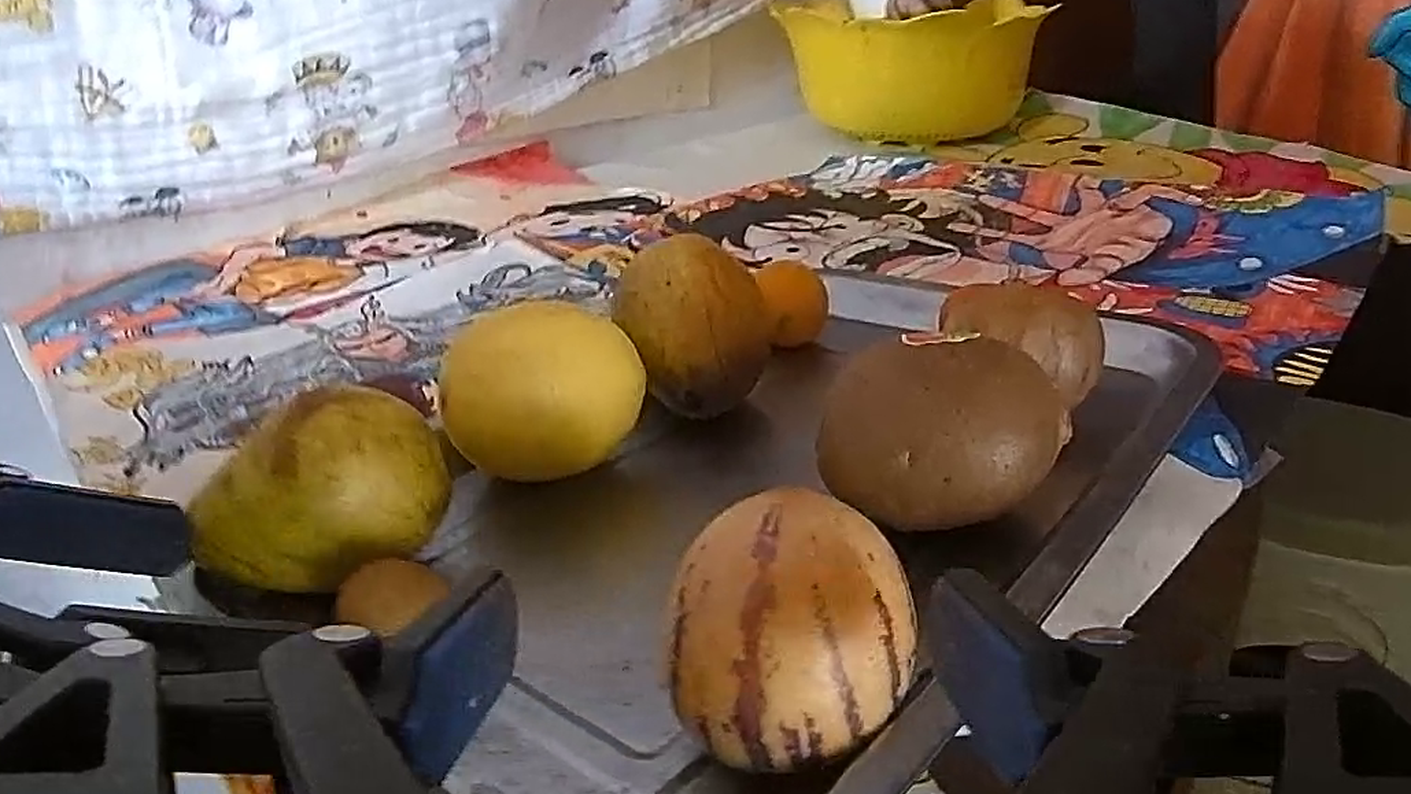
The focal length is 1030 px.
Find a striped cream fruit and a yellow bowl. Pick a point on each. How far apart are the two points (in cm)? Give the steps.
Striped cream fruit: at (796, 631), depth ≈ 17.0 cm
Yellow bowl: at (913, 69), depth ≈ 66.8 cm
Offset across the image ≈ 26.1 cm
Depth offset = 66.8 - 17.0 = 49.8 cm
Distance = sqrt(offset across the image^2 + depth offset^2) = sqrt(26.1^2 + 49.8^2) = 56.2 cm
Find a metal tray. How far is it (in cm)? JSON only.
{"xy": [599, 524], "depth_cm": 28.2}
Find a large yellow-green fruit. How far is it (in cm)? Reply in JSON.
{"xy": [324, 487], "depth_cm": 23.2}
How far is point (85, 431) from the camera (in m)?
0.310
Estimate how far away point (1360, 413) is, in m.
0.815
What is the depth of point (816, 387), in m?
0.359
